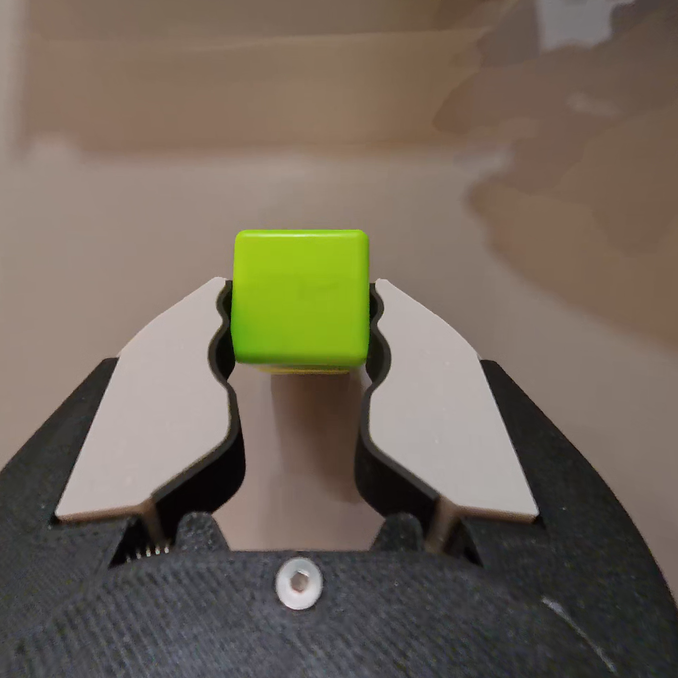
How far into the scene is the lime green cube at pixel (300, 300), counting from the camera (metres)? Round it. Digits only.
0.11
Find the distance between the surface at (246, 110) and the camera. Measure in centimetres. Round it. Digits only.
21
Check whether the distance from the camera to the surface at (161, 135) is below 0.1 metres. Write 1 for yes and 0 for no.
0
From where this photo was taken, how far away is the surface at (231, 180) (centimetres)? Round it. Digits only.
20
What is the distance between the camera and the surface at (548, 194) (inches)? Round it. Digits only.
8
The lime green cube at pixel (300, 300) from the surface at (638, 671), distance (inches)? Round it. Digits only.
4
